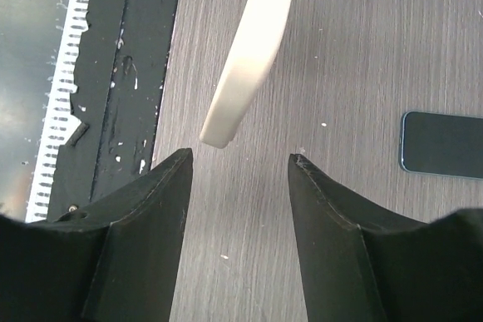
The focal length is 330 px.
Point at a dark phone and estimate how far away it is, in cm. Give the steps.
Pixel: (440, 143)
Edge pixels: (453, 176), (459, 116)
Size in the image = √((459 - 453)² + (176 - 116)²) = 60 px
Physical size ≈ 6.9 cm
Depth = focal length · physical size / size in the image = 330 · 6.9 / 60 = 38.0 cm
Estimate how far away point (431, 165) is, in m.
0.367
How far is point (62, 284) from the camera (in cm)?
5.1
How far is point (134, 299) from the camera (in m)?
0.076
